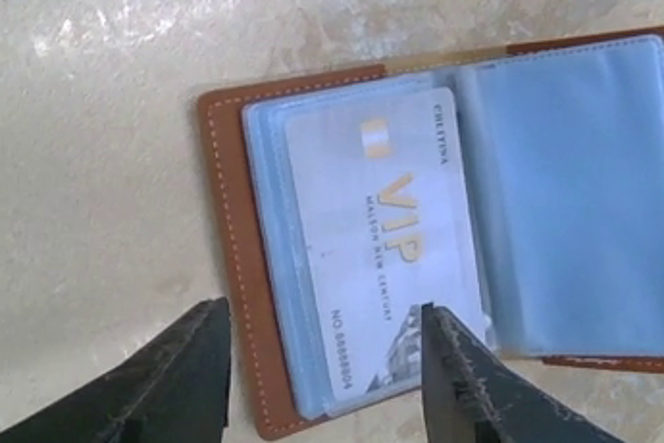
What's the end-to-end length of the pale silvery-grey VIP credit card at (380, 187)? Reply in plain English.
Along its longest axis, the pale silvery-grey VIP credit card at (380, 187) measures 0.087 m.
need distance the pale silvery-grey VIP credit card at (380, 187) to the card holder at (657, 72)
Reply in plain English.
The Euclidean distance from the pale silvery-grey VIP credit card at (380, 187) to the card holder at (657, 72) measures 0.082 m.
